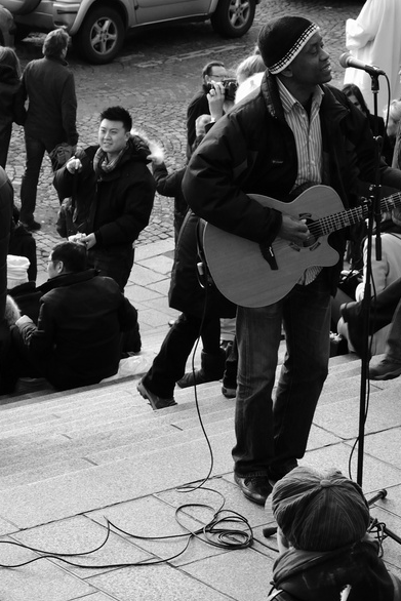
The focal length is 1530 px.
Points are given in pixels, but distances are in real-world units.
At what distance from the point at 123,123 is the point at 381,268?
76.9 inches

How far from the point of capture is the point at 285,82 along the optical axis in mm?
6282

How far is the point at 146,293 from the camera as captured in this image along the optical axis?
40.2 feet

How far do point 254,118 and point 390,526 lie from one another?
183 centimetres

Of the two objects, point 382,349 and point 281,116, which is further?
point 382,349

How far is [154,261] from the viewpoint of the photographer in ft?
42.4

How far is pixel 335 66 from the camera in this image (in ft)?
55.0

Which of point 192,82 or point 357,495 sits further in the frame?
point 192,82

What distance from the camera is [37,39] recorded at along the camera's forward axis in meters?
17.8

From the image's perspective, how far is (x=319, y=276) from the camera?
6.45 meters

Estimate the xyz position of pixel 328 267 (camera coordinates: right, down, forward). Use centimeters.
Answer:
(54, -14, 644)

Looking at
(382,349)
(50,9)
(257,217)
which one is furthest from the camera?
(50,9)

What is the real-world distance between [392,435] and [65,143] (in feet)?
19.7

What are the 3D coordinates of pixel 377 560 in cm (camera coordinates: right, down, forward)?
(48, 70, 413)

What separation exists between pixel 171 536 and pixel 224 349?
9.62 ft

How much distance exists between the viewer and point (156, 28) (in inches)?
704

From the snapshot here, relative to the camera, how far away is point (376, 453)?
23.9 feet

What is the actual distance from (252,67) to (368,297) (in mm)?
3844

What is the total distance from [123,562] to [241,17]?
515 inches

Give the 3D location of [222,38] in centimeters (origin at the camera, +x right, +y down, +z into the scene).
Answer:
(26, -316, 1843)

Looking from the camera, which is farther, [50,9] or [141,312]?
[50,9]

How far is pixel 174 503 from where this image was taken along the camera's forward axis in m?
6.68

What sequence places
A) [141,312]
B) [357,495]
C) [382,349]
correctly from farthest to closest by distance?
[141,312]
[382,349]
[357,495]
